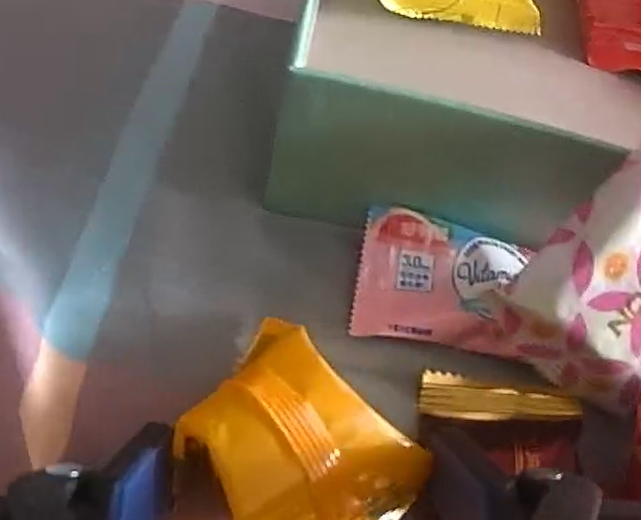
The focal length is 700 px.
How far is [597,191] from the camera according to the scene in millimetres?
172

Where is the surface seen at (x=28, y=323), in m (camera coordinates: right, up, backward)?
(-0.081, -0.017, -0.181)

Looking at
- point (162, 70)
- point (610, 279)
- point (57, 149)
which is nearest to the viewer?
point (610, 279)

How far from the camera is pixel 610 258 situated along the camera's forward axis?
6.61 inches

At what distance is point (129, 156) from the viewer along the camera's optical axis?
0.723 ft

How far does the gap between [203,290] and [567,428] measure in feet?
0.366

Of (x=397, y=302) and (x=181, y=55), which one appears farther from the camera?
(x=181, y=55)

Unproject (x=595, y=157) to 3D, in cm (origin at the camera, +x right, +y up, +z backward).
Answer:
(7.5, 2.8, -17.8)

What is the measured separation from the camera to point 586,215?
0.171 m

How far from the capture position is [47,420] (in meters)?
0.167

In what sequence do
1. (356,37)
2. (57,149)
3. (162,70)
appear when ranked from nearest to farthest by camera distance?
1. (57,149)
2. (162,70)
3. (356,37)

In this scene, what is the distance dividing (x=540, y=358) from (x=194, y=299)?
99 millimetres

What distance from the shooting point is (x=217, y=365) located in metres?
0.185

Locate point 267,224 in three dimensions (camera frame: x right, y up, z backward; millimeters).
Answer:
(-16, 11, -213)

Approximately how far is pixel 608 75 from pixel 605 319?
0.519ft

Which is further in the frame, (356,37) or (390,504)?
(356,37)

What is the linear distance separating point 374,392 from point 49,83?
0.518 feet

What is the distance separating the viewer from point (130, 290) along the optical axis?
0.194 meters

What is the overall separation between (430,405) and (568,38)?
197 millimetres

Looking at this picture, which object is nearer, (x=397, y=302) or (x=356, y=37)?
(x=397, y=302)

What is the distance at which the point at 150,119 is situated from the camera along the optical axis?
0.231 meters

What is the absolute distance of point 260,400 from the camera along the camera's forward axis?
14.2 cm

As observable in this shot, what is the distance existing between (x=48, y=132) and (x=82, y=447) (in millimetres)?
112
